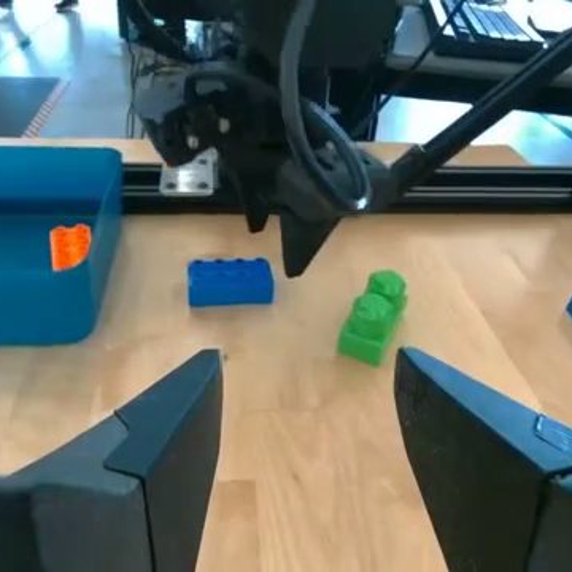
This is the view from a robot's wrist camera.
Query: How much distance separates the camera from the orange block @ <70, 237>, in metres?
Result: 0.408 metres
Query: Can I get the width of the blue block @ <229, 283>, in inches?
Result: 1.3 inches
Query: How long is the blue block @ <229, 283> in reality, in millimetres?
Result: 62 millimetres
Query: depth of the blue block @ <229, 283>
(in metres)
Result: 0.381 metres
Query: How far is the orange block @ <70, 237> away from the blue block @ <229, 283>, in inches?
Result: 5.3 inches
